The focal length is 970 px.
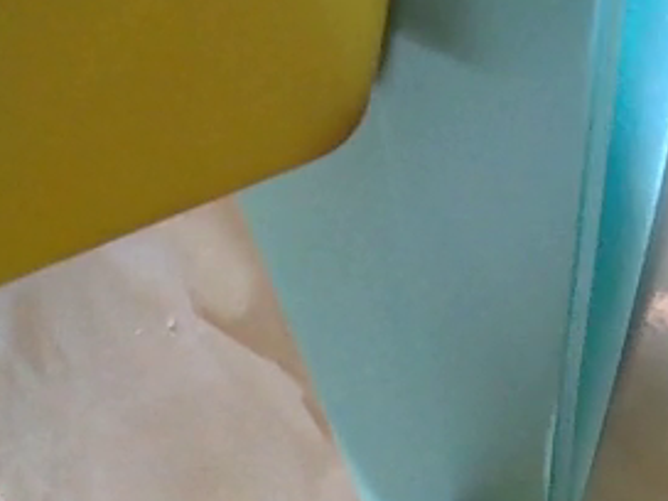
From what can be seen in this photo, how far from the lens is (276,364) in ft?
0.362

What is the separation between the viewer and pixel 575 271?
7.6 centimetres

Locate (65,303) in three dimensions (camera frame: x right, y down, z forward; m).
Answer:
(-0.039, 0.008, 0.146)

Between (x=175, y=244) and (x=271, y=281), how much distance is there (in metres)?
0.018

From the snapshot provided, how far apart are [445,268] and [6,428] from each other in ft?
0.369

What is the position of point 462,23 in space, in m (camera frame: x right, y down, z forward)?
(0.011, -0.019, 0.078)

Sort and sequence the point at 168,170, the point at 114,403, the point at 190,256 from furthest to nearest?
1. the point at 114,403
2. the point at 190,256
3. the point at 168,170

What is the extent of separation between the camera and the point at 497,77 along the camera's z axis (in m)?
0.077

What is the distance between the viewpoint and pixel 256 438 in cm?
11.7

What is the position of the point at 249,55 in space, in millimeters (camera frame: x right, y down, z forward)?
(-5, -13, 63)

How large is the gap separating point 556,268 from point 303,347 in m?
0.036

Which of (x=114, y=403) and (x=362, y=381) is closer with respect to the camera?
(x=362, y=381)

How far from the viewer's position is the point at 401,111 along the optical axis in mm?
86

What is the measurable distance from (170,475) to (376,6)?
0.266 ft

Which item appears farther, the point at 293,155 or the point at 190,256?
the point at 190,256

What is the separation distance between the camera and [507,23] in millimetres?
75

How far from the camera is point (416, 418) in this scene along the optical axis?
9.4cm

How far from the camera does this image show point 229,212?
11.0cm

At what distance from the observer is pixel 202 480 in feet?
0.421

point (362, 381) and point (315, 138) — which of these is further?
point (362, 381)

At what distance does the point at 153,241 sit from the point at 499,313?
0.180 ft

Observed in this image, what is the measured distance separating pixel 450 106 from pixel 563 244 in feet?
0.050

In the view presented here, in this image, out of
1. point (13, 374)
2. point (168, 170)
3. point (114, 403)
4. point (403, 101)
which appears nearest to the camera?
point (168, 170)
